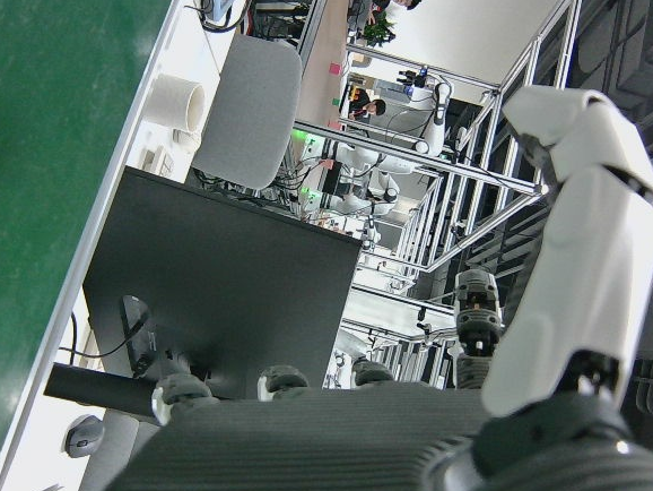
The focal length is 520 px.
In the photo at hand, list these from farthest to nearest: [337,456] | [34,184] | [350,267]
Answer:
[350,267] > [34,184] > [337,456]

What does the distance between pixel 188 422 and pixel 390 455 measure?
7.9 cm

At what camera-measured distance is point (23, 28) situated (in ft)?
0.541

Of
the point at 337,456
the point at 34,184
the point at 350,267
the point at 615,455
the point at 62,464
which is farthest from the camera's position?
the point at 62,464

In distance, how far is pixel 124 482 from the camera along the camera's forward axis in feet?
0.523

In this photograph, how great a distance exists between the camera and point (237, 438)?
17.2 cm

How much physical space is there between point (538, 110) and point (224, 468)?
0.177 m

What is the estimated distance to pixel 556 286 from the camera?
0.572 ft

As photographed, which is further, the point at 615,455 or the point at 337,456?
the point at 337,456

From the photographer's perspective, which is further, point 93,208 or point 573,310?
point 93,208

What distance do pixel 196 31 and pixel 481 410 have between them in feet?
3.266

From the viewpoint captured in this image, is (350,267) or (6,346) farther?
(350,267)

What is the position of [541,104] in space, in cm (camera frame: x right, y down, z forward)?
(8.7, -5.7, 21.0)

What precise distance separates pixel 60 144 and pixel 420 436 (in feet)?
0.562

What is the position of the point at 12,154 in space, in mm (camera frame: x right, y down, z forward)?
(-105, -30, 178)

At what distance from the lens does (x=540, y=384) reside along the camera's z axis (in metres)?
0.146

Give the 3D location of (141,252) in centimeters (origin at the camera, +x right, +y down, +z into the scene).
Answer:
(-20.1, 0.8, 57.7)

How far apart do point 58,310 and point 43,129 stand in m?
0.086

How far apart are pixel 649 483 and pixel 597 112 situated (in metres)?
0.136

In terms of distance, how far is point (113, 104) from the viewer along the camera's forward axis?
0.767 ft

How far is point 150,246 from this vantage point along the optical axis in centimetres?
56.7

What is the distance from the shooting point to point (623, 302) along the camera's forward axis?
16.9cm

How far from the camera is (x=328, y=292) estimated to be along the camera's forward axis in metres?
0.538
